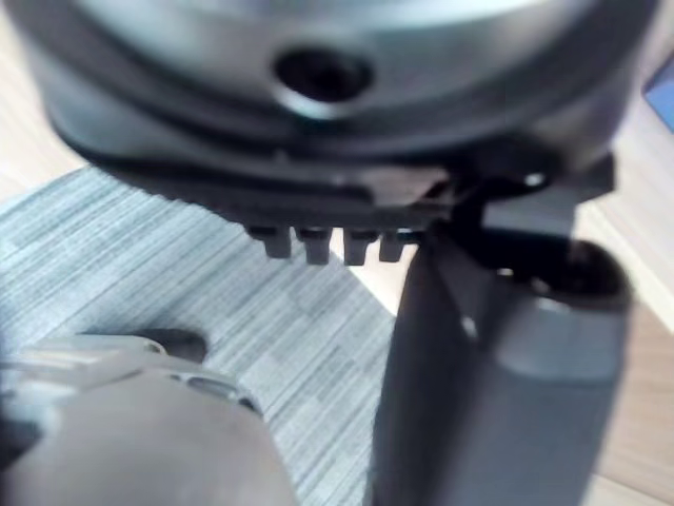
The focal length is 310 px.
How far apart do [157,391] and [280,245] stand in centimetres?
9.5

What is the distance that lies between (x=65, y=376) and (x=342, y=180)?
17.9cm

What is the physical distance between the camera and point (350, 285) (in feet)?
2.017

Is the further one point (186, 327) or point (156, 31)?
point (186, 327)

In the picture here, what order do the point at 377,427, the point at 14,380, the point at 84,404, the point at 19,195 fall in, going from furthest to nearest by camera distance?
the point at 19,195 → the point at 14,380 → the point at 84,404 → the point at 377,427

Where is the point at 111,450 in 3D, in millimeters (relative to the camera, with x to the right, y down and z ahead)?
(-83, 61, 108)

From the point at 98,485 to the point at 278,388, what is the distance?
47.9 cm

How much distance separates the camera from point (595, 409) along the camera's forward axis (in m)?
0.038

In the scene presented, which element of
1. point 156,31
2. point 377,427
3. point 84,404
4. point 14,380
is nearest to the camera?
point 156,31

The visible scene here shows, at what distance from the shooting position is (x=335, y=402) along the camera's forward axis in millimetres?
577

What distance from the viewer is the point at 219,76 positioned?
44mm

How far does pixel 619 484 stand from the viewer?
44.5cm

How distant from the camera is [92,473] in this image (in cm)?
9.8

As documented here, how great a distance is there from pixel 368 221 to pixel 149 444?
0.122 metres

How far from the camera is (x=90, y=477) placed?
0.097 metres

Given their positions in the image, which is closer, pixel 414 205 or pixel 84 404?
pixel 414 205

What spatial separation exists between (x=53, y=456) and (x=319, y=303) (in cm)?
49.7

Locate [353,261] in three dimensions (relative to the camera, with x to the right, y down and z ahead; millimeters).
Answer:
(1, -5, 126)

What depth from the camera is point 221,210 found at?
0.068 meters

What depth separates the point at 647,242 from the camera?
175mm

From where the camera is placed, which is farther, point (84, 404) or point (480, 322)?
point (84, 404)

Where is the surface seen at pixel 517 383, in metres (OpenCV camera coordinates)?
(0.020, 0.013, 0.037)
